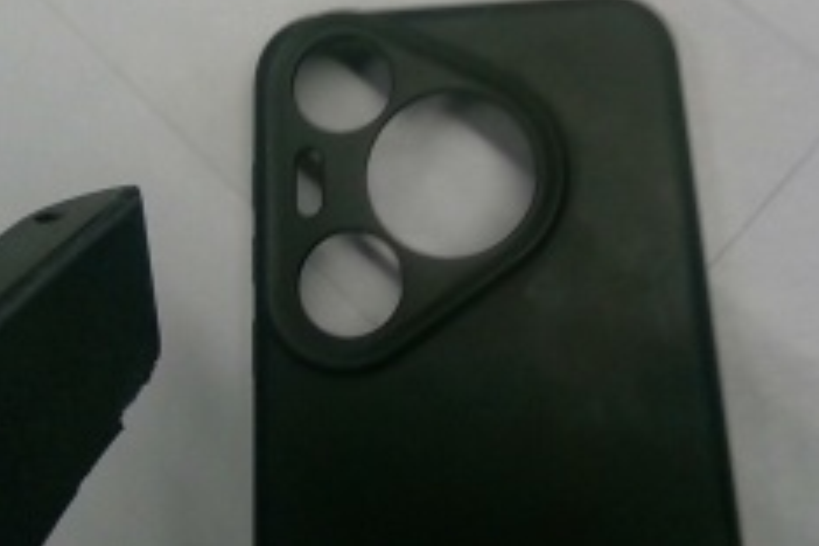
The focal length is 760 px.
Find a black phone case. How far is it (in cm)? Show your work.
Position in the image: (491, 442)
Edge pixels: (257, 295), (705, 295)
Apparent size = 705 - 257 = 448 px
Physical size ≈ 7.8 cm
Distance = focal length * physical size / apparent size = 760 * 7.8 / 448 = 13.2 cm
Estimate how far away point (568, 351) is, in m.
0.13
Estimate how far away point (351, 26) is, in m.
0.14
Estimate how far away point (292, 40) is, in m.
0.14
